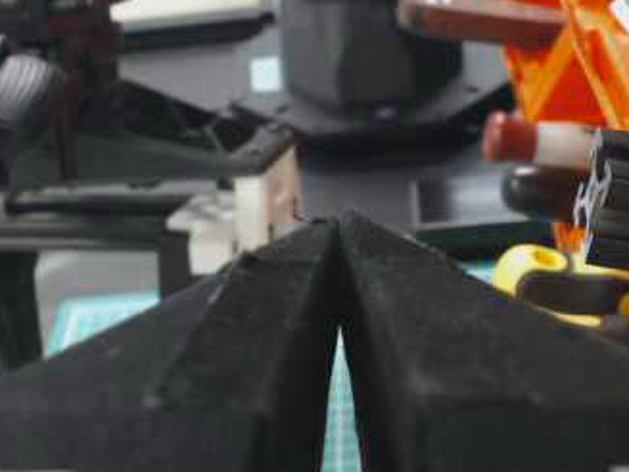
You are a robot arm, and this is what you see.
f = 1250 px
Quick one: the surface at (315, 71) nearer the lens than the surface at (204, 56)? yes
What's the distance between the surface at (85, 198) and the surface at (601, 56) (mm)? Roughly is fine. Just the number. 165
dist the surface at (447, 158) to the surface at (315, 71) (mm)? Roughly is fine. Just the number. 90
